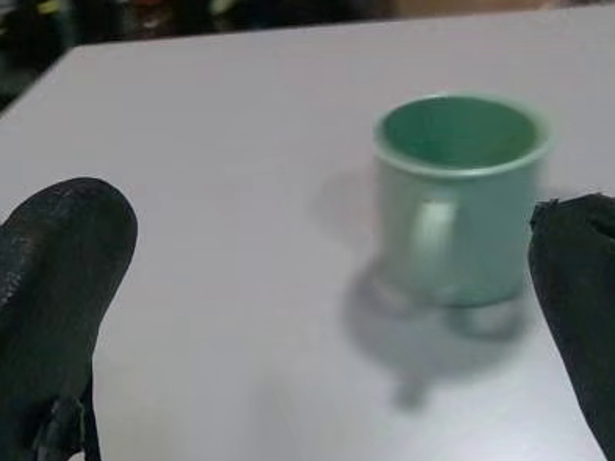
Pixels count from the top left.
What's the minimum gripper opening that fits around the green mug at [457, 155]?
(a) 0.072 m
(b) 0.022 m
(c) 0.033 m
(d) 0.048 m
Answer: a
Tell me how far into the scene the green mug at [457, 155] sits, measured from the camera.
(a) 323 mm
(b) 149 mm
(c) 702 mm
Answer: a
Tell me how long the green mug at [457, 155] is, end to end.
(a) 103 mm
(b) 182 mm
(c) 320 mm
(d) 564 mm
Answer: a
